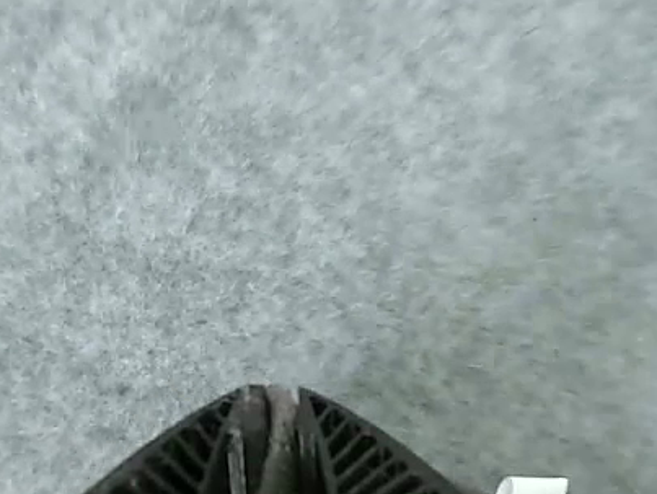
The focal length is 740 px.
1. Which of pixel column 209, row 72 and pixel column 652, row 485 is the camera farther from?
It's pixel column 652, row 485.
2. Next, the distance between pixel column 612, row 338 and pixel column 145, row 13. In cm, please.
Approximately 18.0 centimetres.
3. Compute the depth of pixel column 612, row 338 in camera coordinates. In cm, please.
Pixel column 612, row 338 sits about 25.1 centimetres away.
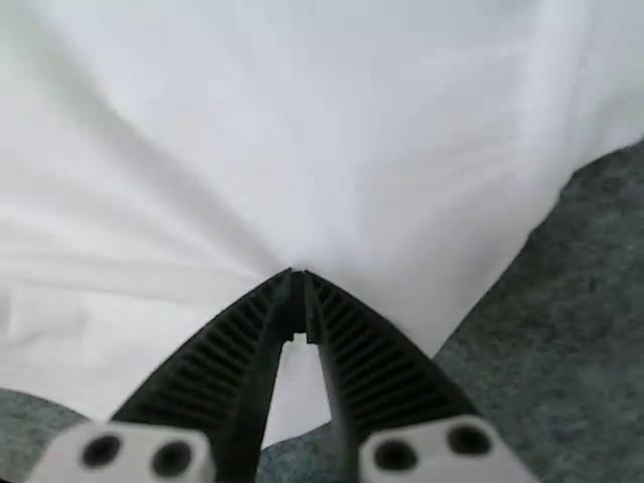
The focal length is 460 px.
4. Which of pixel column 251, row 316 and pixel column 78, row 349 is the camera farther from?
It's pixel column 78, row 349.
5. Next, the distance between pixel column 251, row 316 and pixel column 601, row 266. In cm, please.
Approximately 9.4 centimetres.
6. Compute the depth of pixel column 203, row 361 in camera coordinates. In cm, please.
Pixel column 203, row 361 sits about 9.7 centimetres away.
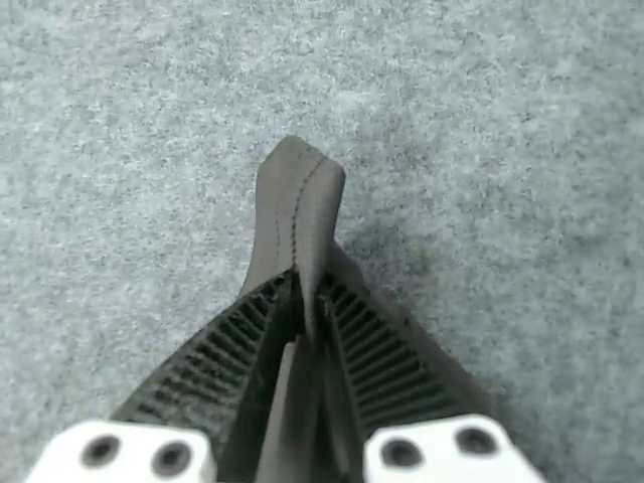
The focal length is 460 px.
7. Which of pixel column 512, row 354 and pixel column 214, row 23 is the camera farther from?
It's pixel column 214, row 23.
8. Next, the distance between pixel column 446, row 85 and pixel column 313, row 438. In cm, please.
Approximately 12.1 centimetres.
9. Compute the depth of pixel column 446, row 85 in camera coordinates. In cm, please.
Pixel column 446, row 85 sits about 15.7 centimetres away.
